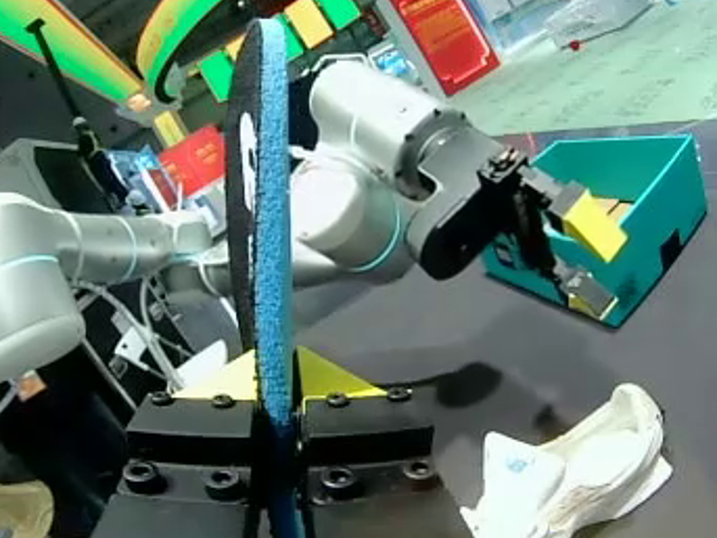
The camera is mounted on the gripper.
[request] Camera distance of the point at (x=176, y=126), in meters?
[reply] 7.23m
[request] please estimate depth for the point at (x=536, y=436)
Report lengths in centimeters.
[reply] 49cm
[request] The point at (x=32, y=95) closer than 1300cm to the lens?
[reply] Yep
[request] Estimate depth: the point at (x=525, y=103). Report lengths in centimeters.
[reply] 468cm
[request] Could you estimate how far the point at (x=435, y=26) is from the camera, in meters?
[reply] 6.67m
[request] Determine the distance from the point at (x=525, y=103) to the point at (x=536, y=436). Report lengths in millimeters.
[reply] 4985mm
